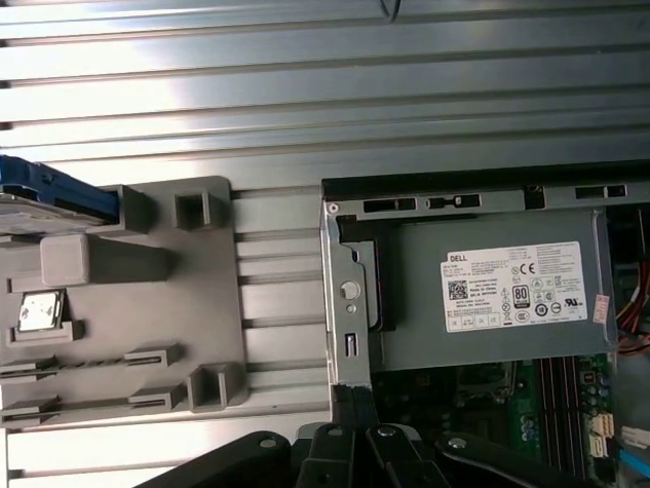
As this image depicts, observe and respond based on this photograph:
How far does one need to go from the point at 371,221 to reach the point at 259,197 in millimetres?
192

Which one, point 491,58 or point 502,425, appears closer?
point 502,425

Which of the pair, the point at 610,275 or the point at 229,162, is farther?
the point at 229,162

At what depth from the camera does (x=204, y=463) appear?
0.09 metres

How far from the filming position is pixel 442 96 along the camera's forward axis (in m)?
0.39

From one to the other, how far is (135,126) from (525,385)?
16.85 inches

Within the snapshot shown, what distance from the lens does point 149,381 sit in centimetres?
36.0

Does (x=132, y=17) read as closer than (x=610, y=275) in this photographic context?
No

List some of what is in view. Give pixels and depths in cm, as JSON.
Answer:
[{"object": "ribbed metal bench", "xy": [304, 89], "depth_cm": 38.5}, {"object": "disk", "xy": [59, 190], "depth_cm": 25.9}, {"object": "grey fixture", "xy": [203, 296], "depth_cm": 36.7}, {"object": "grey power supply", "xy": [489, 346], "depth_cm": 21.6}, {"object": "computer case", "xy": [459, 186], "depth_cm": 21.0}]

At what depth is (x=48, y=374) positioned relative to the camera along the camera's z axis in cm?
34.7

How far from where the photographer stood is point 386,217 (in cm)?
20.9

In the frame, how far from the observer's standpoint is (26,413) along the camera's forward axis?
0.34 metres

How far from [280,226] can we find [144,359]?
16.6 cm

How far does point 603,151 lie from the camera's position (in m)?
0.39

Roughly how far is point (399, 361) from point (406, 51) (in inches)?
11.97

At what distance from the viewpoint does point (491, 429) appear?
35.0 cm

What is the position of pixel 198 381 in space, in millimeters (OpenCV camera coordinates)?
(-105, 115, 336)

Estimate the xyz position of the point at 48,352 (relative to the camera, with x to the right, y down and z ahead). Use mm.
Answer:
(-248, 98, 360)
